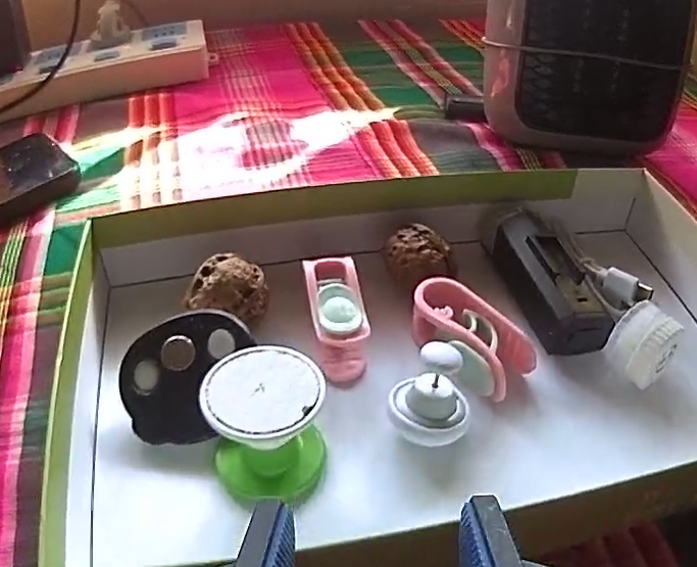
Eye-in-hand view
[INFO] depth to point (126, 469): 0.178 m
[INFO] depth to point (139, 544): 0.159 m
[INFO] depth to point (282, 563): 0.100 m
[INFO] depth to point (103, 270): 0.237 m
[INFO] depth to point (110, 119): 0.368 m
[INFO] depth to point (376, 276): 0.249 m
